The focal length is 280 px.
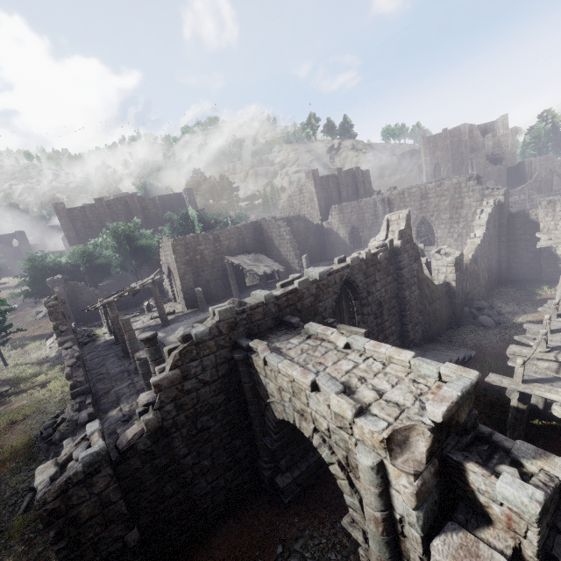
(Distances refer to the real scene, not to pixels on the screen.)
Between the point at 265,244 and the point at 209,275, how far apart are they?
7526 mm

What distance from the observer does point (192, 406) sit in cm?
769

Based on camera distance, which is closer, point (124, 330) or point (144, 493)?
point (144, 493)

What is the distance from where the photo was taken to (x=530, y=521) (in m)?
3.68

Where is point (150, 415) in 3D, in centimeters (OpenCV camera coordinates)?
(-325, 336, 701)

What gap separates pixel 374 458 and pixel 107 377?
658 inches

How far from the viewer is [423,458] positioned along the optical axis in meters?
4.20

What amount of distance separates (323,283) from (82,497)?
8656 mm

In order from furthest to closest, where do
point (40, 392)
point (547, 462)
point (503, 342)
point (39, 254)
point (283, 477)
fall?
1. point (39, 254)
2. point (40, 392)
3. point (503, 342)
4. point (283, 477)
5. point (547, 462)

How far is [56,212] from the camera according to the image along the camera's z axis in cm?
3894

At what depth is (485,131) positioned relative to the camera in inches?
3108

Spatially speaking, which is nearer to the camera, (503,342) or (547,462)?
(547,462)

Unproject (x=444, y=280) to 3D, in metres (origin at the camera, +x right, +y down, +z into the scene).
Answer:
(10.12, -0.03, 17.27)

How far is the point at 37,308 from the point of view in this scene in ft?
130

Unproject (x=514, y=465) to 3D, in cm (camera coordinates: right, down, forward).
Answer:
(373, 294, 448)

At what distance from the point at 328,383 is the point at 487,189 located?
25.4 m

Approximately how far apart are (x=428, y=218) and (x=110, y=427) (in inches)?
1123

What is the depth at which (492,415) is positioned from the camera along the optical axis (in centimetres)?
1020

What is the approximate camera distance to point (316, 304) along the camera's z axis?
10.4 metres

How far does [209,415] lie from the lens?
8000mm

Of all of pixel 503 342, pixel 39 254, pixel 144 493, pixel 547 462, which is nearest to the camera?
pixel 547 462

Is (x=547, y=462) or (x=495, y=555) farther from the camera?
(x=547, y=462)

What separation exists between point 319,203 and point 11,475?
3531 centimetres
